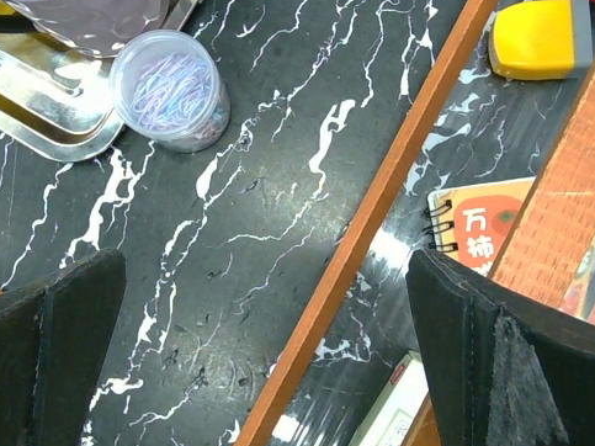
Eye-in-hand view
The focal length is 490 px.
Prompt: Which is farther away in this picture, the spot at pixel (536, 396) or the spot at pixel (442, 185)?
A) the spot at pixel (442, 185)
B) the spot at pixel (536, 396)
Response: A) the spot at pixel (442, 185)

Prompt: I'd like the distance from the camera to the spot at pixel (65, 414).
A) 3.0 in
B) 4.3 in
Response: B) 4.3 in

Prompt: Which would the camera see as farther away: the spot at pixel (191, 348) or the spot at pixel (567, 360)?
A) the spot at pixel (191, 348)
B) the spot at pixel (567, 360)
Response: A) the spot at pixel (191, 348)

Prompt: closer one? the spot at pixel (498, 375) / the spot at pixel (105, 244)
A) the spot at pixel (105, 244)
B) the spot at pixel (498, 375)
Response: B) the spot at pixel (498, 375)

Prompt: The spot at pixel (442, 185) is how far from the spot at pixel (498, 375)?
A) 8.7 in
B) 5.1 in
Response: A) 8.7 in

